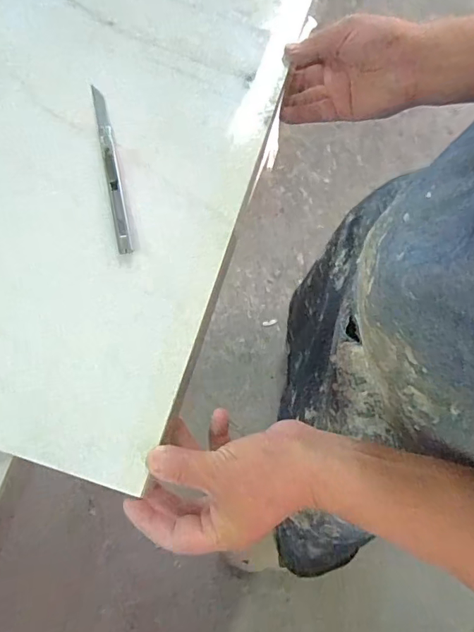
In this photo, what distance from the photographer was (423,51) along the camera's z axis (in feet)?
1.306

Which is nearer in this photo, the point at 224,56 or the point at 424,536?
the point at 424,536

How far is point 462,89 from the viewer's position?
407 mm

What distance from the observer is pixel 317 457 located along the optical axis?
0.320m

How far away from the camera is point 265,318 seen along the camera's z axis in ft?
4.313

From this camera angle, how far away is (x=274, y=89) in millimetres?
432

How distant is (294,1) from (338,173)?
1.025 m

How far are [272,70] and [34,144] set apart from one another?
229 millimetres

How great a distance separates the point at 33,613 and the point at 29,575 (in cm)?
8.0

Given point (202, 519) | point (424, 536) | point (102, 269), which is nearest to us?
point (424, 536)

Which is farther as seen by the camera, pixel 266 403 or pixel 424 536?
pixel 266 403

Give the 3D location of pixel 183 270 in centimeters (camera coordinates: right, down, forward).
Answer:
(-4.6, -3.8, 39.2)

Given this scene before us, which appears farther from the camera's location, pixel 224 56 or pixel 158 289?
pixel 224 56

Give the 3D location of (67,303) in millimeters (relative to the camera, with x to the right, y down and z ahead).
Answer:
(-139, -10, 380)

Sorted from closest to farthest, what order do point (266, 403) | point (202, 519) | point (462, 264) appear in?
point (462, 264), point (202, 519), point (266, 403)

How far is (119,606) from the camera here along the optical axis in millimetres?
1110

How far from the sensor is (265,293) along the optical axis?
132.7 centimetres

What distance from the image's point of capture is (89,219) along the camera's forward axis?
39.5 cm

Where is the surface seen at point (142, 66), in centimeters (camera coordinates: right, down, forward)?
(-8.9, -23.7, 44.1)

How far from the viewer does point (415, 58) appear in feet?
1.321

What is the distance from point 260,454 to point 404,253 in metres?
0.163

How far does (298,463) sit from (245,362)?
3.144 feet

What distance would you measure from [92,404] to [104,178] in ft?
0.634
